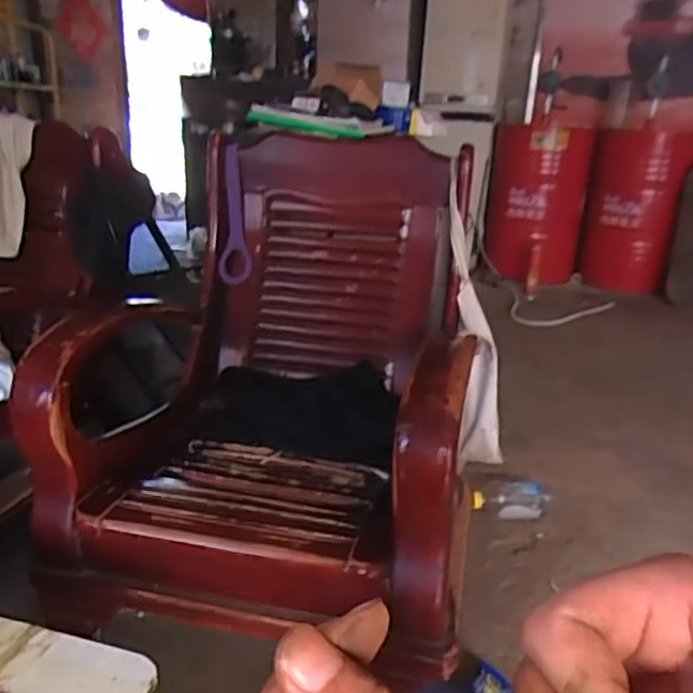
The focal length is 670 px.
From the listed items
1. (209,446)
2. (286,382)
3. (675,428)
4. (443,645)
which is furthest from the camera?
(675,428)

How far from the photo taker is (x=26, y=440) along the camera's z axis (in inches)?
41.84

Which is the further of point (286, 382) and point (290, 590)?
point (286, 382)

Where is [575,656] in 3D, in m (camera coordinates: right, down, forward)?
(0.061, 0.083, 0.177)

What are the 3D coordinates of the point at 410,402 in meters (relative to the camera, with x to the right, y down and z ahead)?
(0.087, 0.078, 0.923)

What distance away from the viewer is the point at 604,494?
5.687 ft

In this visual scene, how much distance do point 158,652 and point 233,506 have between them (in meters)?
0.286

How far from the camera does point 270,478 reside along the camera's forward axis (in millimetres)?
1252

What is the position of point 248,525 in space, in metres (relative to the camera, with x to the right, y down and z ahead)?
(-0.157, 0.287, 1.058)

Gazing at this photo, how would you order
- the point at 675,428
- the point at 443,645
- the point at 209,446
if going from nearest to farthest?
the point at 443,645 → the point at 209,446 → the point at 675,428

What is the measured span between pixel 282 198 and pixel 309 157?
118 millimetres

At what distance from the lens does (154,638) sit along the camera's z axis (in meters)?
1.120

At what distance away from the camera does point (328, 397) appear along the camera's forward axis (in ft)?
4.714

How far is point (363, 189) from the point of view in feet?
5.054

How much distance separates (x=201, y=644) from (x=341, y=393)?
56.6 cm

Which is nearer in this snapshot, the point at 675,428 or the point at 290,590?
the point at 290,590

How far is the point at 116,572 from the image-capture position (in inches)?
43.21

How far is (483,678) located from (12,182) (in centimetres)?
152.4

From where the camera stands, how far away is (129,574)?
1.094m

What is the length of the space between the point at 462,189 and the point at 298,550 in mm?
854

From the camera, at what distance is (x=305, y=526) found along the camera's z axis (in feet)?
3.489

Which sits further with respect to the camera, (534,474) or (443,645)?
(534,474)

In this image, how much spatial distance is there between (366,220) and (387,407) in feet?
1.437
